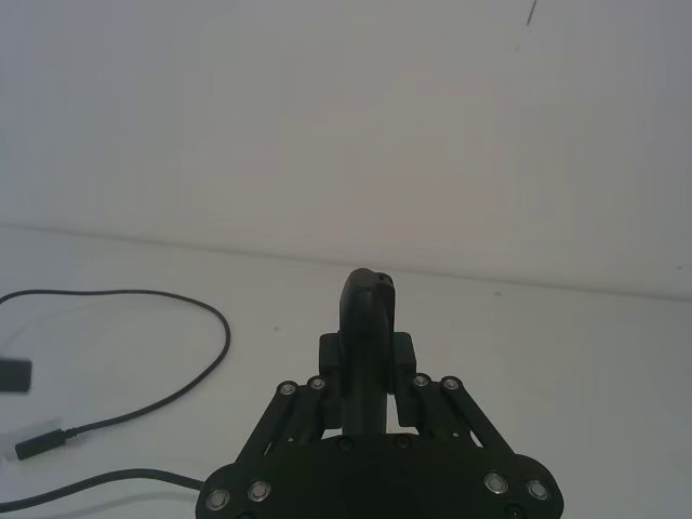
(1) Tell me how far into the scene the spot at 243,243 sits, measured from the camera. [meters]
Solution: 0.626 meters or so.
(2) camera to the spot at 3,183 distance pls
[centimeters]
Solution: The spot at 3,183 sits about 66.9 centimeters away.
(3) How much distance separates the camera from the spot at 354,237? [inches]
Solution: Depth: 23.0 inches.
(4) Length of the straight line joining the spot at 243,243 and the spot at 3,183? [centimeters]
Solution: Close to 40.7 centimeters.
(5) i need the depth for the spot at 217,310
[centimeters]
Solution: 48.0 centimeters or so.
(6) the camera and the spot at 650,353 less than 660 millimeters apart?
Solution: yes
